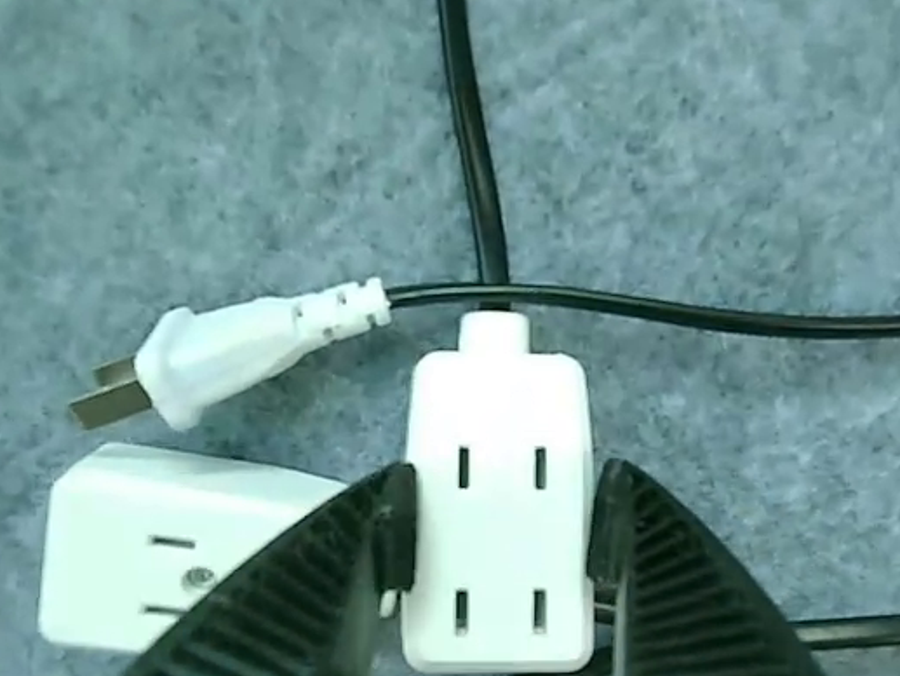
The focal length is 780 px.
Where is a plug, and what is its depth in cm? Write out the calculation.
Pixel: (223, 358)
Opposite edges: (80, 422), (345, 282)
Size in pixels = √((345 − 80)² + (422 − 282)²) = 300 px
Real size ≈ 5.0 cm
Depth = focal length × real size / size in pixels = 780 × 5.0 / 300 = 13.0 cm
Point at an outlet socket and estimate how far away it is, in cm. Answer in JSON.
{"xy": [497, 424], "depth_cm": 12.2}
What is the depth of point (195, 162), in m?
0.141
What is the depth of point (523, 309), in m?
0.143
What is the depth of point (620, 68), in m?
0.137
